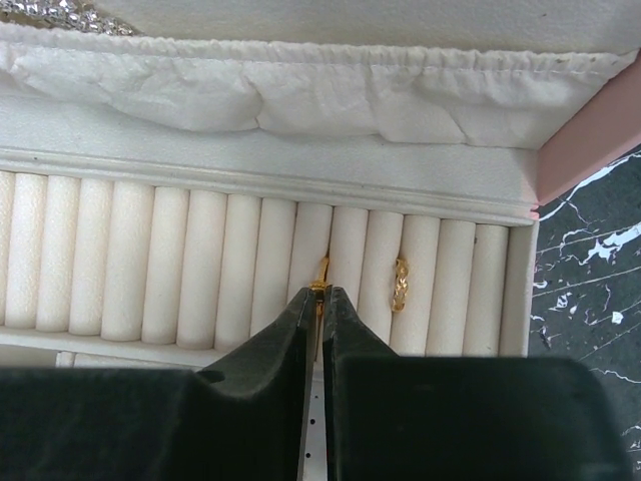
Checking the spot at pixel <192, 71> against the spot at pixel <628, 355>, the farther from the camera turns out to be the spot at pixel <628, 355>.
The 3D distance between the spot at pixel <628, 355> and the spot at pixel <211, 211> comes to 8.7 inches.
Checking the spot at pixel <211, 211> against the spot at pixel <278, 380>, the one with less depth is the spot at pixel <278, 380>.
From the camera's viewpoint, the farther of the spot at pixel <241, 205> and the spot at pixel <444, 446> is the spot at pixel <241, 205>.
The z-distance from the camera to the spot at pixel <116, 126> is 6.1 inches.
Going straight from the spot at pixel <192, 71> to the spot at pixel <241, 205> covers 2.3 inches.
Between the spot at pixel <116, 126> and the spot at pixel <444, 446>, the distance is 6.2 inches.
